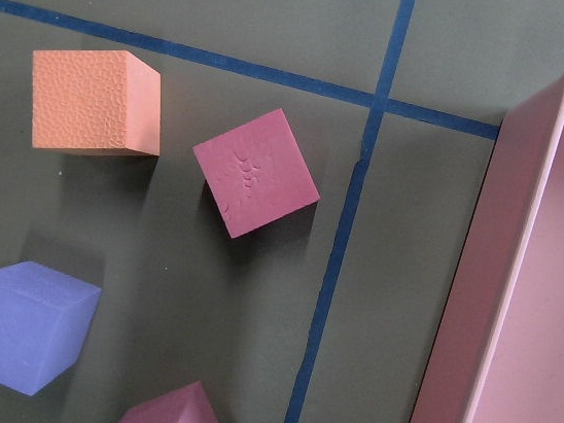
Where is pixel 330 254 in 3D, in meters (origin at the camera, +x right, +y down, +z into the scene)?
(0.036, 0.031, 0.347)

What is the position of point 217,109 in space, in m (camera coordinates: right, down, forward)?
(-0.047, -0.075, 0.346)

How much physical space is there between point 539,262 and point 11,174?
15.44 inches

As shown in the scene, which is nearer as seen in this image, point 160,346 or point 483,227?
point 483,227

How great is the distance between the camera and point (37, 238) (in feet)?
1.18

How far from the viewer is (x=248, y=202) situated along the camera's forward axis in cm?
29.0

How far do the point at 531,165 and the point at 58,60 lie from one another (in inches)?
11.13

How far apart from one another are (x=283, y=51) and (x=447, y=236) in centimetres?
17.8

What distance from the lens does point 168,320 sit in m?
0.36

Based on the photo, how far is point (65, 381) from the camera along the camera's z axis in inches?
14.40

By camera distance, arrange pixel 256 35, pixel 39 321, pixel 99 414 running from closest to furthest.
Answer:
pixel 39 321, pixel 256 35, pixel 99 414

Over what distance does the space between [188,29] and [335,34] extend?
0.11m

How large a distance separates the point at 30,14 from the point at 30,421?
30.7 cm

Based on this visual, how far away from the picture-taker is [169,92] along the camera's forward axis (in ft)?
1.14

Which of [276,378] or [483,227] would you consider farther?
[276,378]

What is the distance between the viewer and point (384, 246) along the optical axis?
0.34 meters

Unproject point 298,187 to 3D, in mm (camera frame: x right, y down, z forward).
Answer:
(10, -14, 287)

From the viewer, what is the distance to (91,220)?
357 millimetres

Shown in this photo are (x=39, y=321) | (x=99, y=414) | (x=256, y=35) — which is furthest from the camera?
(x=99, y=414)

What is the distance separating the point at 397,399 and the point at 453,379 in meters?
0.08

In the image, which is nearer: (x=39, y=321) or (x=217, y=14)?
(x=39, y=321)

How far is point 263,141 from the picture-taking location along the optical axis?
28.7 cm

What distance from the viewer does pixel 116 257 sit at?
1.173 ft
